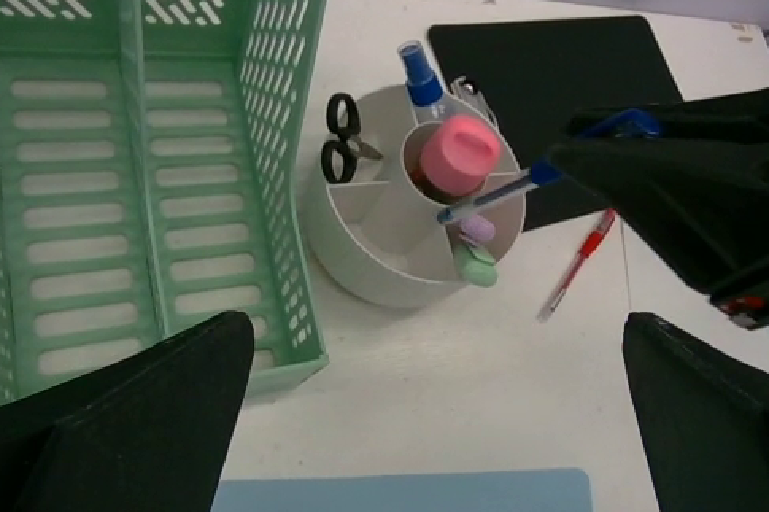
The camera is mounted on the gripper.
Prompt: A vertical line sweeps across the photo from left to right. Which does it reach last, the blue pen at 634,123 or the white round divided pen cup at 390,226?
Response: the blue pen

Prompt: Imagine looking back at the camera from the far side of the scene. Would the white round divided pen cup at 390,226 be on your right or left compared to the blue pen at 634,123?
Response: right

